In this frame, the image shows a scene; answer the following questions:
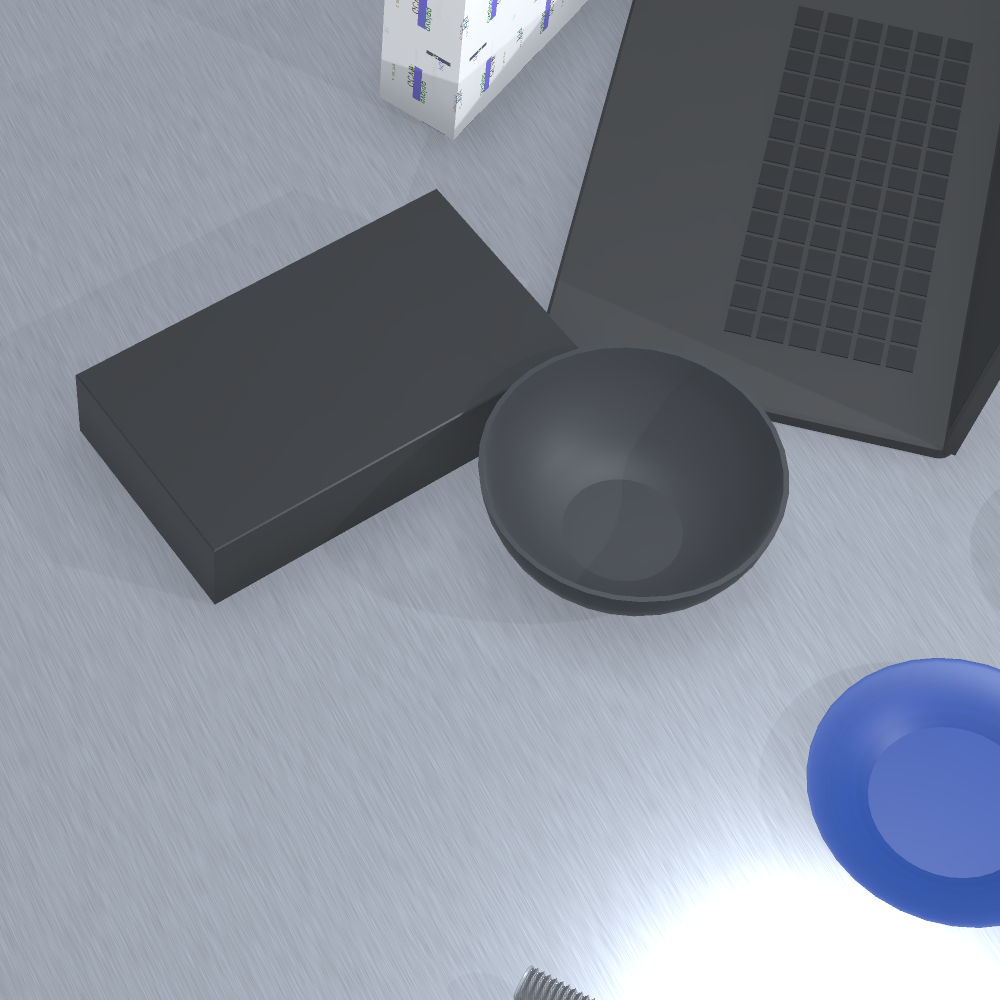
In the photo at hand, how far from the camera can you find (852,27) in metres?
1.86

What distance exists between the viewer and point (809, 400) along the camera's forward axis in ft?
5.55

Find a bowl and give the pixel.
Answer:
[632,478]

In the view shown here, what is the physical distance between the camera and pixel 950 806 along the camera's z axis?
1563mm

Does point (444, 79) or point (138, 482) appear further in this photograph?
point (444, 79)

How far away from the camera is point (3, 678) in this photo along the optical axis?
1570 millimetres

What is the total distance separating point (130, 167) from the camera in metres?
1.77

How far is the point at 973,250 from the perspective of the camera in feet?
5.78

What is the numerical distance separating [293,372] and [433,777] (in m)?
0.24

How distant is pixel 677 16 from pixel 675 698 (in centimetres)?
48.3

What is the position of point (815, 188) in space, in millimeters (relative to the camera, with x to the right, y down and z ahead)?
(189, -186, 1780)

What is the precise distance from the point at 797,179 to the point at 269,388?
36.9cm

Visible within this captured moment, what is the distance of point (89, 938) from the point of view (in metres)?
1.49

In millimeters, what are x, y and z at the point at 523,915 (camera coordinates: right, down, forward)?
(12, 212, 1515)

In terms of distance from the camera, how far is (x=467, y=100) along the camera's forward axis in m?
1.78

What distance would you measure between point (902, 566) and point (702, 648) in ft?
0.42

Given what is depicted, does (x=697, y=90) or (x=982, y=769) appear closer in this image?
(x=982, y=769)
